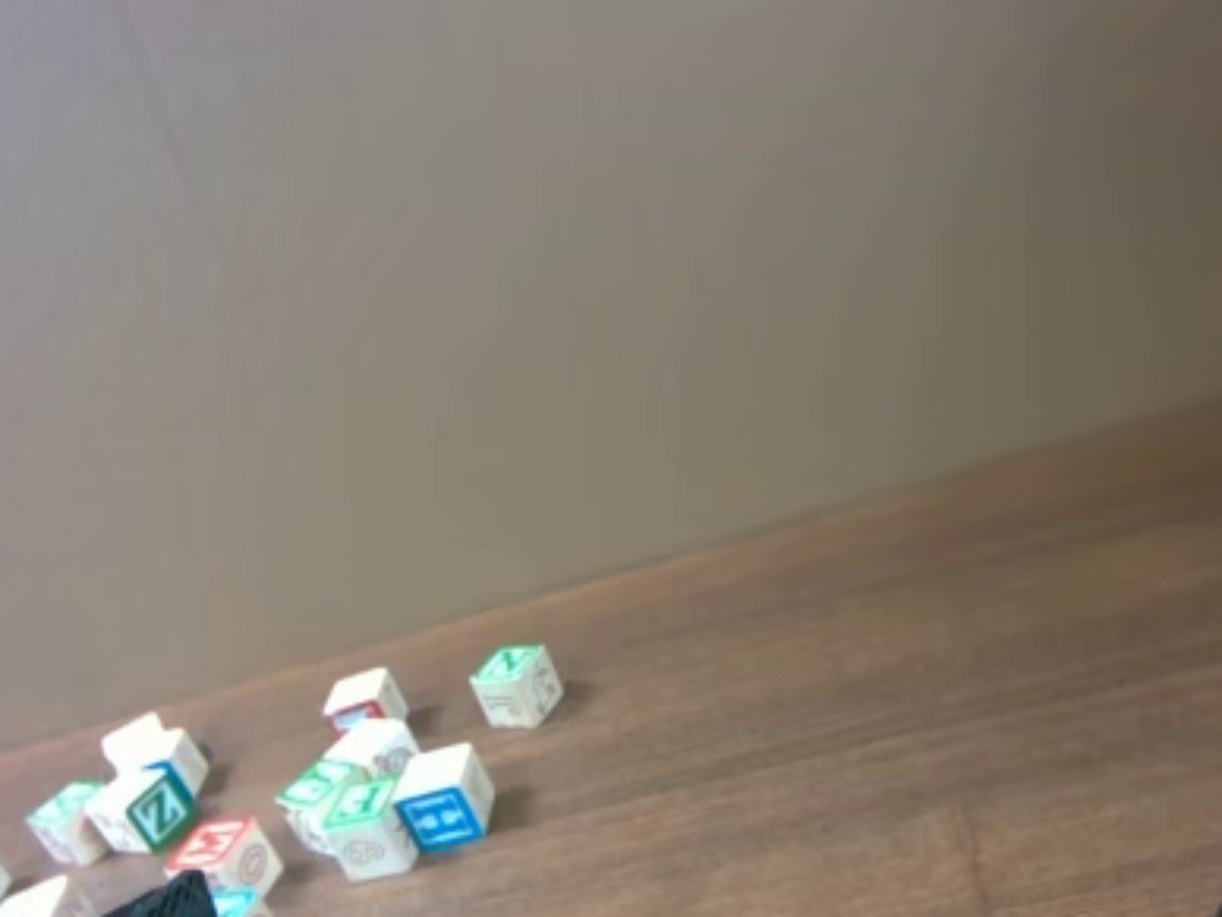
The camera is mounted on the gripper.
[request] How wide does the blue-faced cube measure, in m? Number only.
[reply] 0.041
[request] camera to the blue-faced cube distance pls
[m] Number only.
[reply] 0.429
